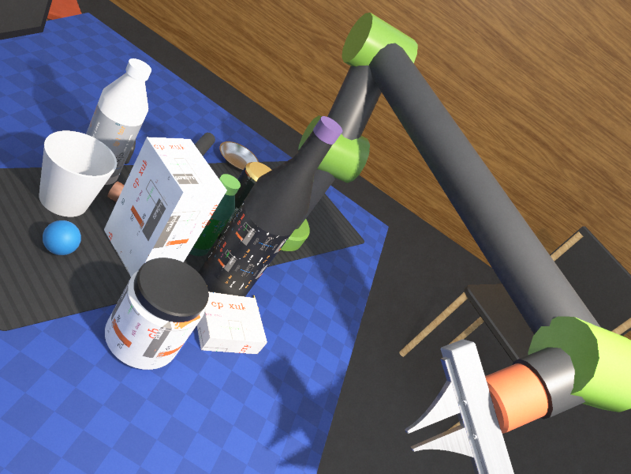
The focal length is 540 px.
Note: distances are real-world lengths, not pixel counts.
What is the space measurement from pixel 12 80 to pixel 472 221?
29.02 inches

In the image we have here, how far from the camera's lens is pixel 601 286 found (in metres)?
2.148

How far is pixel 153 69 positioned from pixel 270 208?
2.063 feet

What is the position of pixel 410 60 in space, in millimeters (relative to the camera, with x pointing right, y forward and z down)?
(138, 781, -256)

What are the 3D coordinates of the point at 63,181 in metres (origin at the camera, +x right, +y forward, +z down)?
(-0.313, 0.669, -0.069)

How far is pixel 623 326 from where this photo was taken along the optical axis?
207.1 centimetres

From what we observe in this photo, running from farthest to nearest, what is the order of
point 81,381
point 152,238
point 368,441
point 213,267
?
point 368,441, point 213,267, point 152,238, point 81,381

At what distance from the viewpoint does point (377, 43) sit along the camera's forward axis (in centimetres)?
78.2

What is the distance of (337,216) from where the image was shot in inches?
43.80

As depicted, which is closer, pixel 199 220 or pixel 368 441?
pixel 199 220

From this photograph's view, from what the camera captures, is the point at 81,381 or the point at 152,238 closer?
the point at 81,381

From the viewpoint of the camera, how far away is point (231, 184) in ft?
2.444

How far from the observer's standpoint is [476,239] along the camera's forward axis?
63.7 cm

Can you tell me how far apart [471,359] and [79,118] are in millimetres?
719

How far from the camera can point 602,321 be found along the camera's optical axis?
2.140 meters

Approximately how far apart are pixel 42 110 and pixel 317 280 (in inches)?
20.31

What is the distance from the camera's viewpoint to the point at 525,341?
6.872 feet

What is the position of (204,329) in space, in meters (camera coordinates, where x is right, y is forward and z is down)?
(-0.142, 0.690, 0.118)

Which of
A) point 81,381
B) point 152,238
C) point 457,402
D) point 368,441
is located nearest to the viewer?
point 457,402

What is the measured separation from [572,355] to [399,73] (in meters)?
0.436

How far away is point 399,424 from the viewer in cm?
207.7

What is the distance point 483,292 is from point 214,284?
1680 millimetres

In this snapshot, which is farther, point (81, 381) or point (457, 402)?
point (81, 381)
